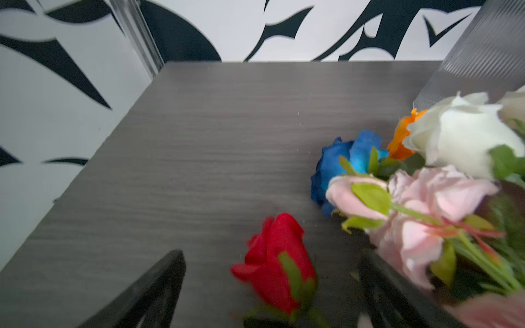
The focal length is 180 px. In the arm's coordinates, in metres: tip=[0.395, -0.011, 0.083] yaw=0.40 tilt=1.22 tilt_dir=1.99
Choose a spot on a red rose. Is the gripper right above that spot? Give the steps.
Red rose: pixel (276, 266)
Where the gripper would land: (268, 272)
Gap right in the picture: about 0.005 m
Gap up in the picture: about 0.002 m
Picture right, in the arm's axes = (cos(yaw), sin(yaw)) = (cos(0.40), sin(0.40)) = (0.921, 0.389)
Picture up, in the arm's axes = (-sin(yaw), cos(yaw)) = (-0.389, 0.921)
Move = gap right * picture right + gap up * picture up = 0.005 * (0.921, 0.389) + 0.002 * (-0.389, 0.921) = (0.004, 0.004) m
Goal = tip + move = (0.395, -0.011) + (0.004, 0.004) = (0.399, -0.007) m
Distance to move = sqrt(0.004^2 + 0.004^2) = 0.006 m
Lined up (within 0.02 m)? 0.006 < 0.02, so yes
